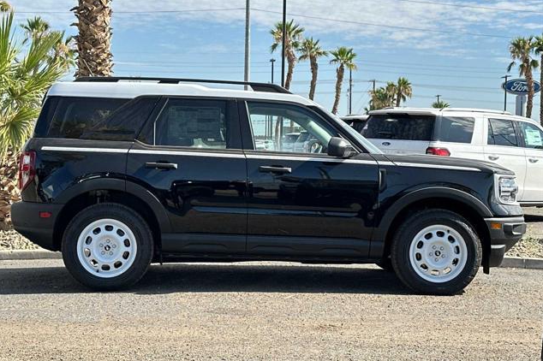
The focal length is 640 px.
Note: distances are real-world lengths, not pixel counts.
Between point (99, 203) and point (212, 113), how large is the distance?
56.7 inches

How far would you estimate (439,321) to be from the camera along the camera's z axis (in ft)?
17.9

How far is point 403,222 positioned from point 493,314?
121 centimetres

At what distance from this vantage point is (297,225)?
6.28 meters

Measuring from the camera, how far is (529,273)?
26.1 ft

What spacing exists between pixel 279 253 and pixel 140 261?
1371 mm

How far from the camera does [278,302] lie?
601 cm

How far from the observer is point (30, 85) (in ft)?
29.2

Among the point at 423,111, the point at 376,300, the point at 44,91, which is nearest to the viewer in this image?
the point at 376,300

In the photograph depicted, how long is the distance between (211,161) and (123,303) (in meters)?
1.58

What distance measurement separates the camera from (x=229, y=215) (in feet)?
20.5

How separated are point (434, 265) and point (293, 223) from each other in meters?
1.48

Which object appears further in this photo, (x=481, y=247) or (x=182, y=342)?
(x=481, y=247)

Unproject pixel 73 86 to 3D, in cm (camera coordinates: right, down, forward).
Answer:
(-200, -95, 645)

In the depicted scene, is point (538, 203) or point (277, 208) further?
point (538, 203)

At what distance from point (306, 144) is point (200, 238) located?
1411 millimetres

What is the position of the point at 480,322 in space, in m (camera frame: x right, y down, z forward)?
(1.77, 1.21, 5.42)

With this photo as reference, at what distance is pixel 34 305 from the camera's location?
19.0 feet

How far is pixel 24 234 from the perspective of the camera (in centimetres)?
634

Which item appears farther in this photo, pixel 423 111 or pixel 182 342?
pixel 423 111

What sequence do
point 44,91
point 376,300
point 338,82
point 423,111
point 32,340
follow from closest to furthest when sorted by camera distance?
point 32,340 < point 376,300 < point 44,91 < point 423,111 < point 338,82

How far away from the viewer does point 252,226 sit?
627 centimetres

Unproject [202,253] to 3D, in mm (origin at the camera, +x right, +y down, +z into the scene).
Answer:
(-685, 727, 6355)
